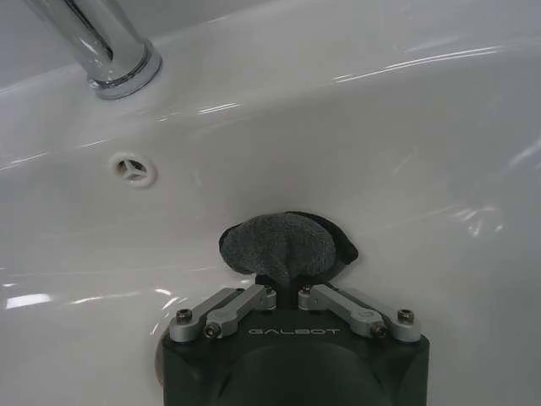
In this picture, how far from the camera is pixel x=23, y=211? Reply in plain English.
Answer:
The camera sees pixel x=23, y=211 at a depth of 0.234 meters.
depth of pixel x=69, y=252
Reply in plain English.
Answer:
In this image, the depth of pixel x=69, y=252 is roughly 0.262 meters.
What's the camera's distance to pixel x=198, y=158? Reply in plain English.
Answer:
From the viewpoint of this photo, pixel x=198, y=158 is 0.201 meters away.
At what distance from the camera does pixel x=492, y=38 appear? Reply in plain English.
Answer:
From the viewpoint of this photo, pixel x=492, y=38 is 0.157 meters away.
